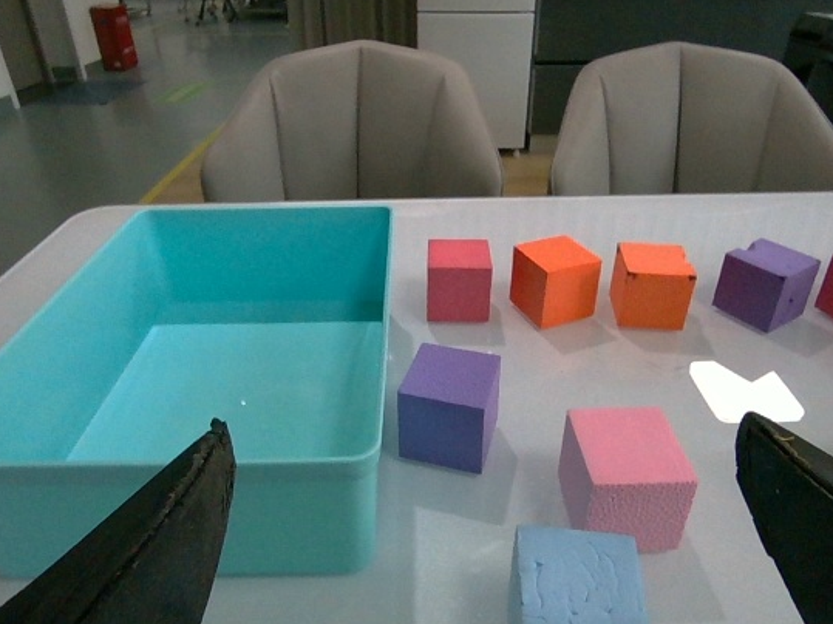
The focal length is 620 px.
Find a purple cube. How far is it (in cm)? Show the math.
Position in the image: (768, 280)
Endpoints: (722, 269), (805, 301)
Size in pixels = √((805 - 722)² + (301 - 269)²) = 89 px
Physical size ≈ 7.9 cm
Distance from the camera = focal length · physical size / size in pixels = 620 · 7.9 / 89 = 55.0 cm
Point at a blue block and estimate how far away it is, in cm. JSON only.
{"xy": [575, 593], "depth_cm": 27.9}
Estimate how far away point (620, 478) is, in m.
0.334
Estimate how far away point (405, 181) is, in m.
1.015
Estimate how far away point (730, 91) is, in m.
1.012
